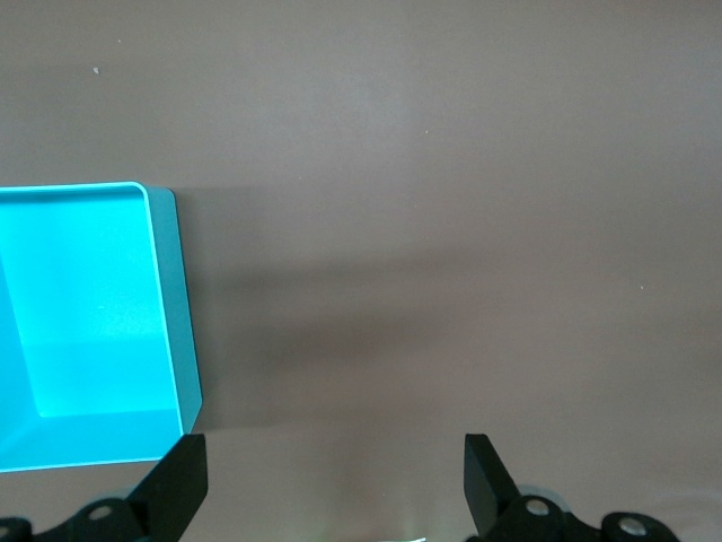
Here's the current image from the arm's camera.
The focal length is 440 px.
| est. distance the tray near 169,295 to the spot at 342,340 (inches) | 9.0 |
| the spot at 251,81 depth from viewpoint (inches) | 20.3 |
| line length the spot at 678,370 to the spot at 266,394 (inches) | 23.9 |
| depth order the spot at 342,340 vs the tray near 169,295 - farther | spot at 342,340 |
| the spot at 678,370 camera distance (inches) | 25.4 |
